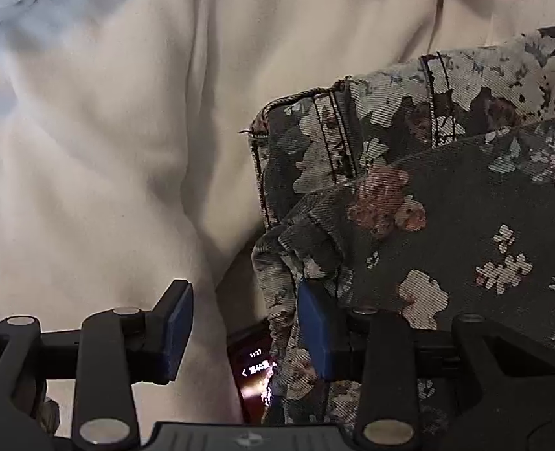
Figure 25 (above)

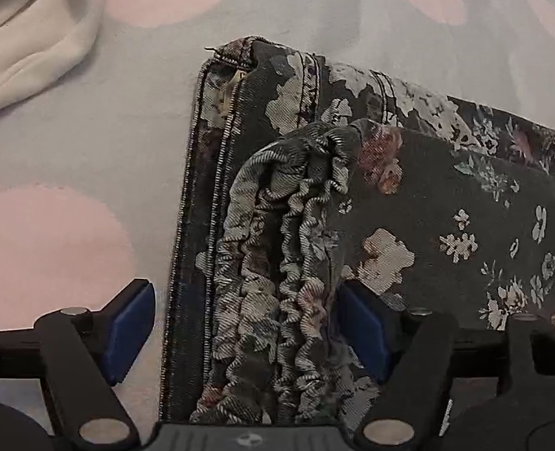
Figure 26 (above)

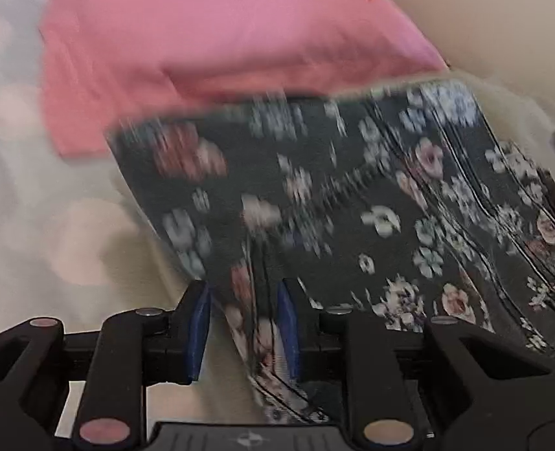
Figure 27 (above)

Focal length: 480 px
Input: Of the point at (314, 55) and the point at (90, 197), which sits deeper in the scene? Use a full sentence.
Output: Of the pair the point at (314, 55) and the point at (90, 197), the one farther out is the point at (314, 55).
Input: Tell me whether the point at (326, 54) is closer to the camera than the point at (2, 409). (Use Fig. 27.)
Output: no
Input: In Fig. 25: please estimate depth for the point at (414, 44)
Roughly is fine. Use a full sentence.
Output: The depth of the point at (414, 44) is 7 inches.
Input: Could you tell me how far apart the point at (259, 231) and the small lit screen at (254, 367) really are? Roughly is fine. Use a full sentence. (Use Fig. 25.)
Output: A straight line from the point at (259, 231) to the small lit screen at (254, 367) would be 2 inches long.
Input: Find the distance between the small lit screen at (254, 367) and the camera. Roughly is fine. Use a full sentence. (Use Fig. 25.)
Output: The range from the camera to the small lit screen at (254, 367) is 8 inches.
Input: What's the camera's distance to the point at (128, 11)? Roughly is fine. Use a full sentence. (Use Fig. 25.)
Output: Relative to the camera, the point at (128, 11) sits at a depth of 7 inches.
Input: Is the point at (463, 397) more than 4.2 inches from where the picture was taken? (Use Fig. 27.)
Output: no
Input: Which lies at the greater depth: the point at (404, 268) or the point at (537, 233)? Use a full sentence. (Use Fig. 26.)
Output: For the point at (404, 268) versus the point at (537, 233), the deeper object is the point at (537, 233).
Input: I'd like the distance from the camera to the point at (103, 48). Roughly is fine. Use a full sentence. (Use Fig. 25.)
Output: The distance between the lens and the point at (103, 48) is 7 inches.
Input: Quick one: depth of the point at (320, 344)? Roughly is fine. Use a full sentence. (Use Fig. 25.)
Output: The depth at the point at (320, 344) is 4 inches.
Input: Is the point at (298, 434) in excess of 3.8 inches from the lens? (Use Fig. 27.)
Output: no
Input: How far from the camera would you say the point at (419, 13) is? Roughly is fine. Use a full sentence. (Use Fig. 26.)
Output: The camera sees the point at (419, 13) at a depth of 11 inches.
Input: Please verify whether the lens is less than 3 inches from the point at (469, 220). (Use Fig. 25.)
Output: no
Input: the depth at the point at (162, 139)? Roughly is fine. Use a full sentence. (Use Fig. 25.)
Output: Seen from the camera, the point at (162, 139) lies at a depth of 7 inches.
